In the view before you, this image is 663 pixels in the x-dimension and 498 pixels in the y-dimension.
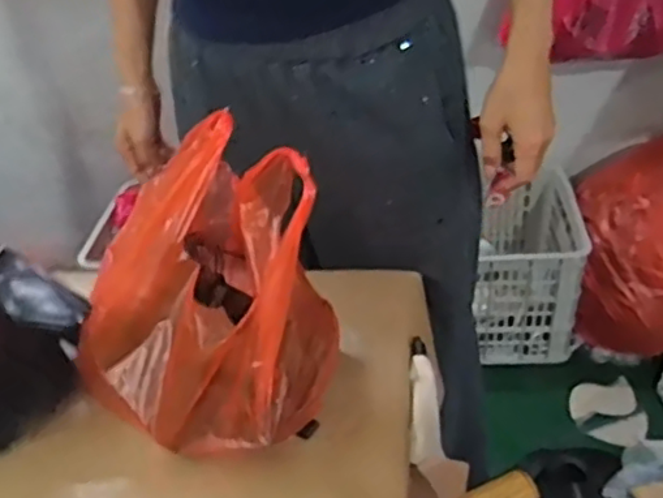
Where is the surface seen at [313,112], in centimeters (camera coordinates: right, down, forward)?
(-1.7, -12.9, 70.8)

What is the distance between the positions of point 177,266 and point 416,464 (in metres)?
0.241

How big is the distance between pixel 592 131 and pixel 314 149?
109.8cm

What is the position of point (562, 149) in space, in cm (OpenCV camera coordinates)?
(51.1, -22.1, 166.7)

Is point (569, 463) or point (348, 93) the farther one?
point (569, 463)

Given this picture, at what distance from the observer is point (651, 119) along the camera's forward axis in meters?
1.607

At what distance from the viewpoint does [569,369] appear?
1.525 metres

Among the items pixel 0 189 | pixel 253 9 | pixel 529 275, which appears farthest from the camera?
pixel 0 189

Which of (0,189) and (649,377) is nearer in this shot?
(649,377)

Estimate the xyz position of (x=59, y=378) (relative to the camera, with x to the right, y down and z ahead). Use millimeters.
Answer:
(-240, 114, 650)

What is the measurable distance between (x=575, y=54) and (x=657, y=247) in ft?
1.280

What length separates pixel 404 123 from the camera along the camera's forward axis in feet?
2.293

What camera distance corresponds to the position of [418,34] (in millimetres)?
700

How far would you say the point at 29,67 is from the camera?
5.459 feet

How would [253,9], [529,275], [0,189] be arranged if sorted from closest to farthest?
[253,9] → [529,275] → [0,189]

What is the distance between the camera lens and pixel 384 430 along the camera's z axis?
59.5 centimetres

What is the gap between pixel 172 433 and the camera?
567mm

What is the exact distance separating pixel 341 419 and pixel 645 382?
1.087m

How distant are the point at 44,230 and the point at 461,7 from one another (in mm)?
1262

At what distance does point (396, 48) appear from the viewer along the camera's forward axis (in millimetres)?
686

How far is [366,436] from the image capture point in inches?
23.23

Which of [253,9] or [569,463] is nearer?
[253,9]

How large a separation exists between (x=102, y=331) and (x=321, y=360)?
17.3cm
